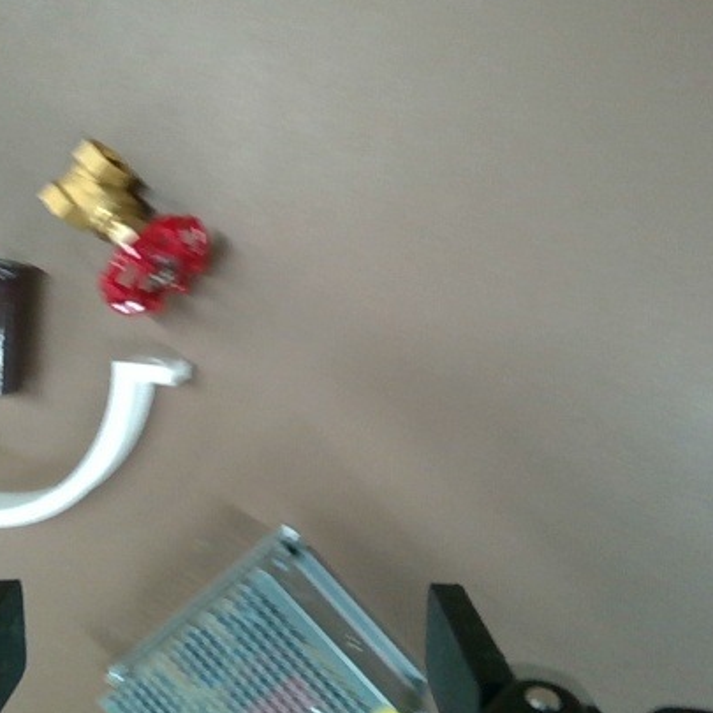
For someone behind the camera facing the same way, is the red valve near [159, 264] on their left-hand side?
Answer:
yes
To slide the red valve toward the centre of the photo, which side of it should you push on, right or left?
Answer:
left
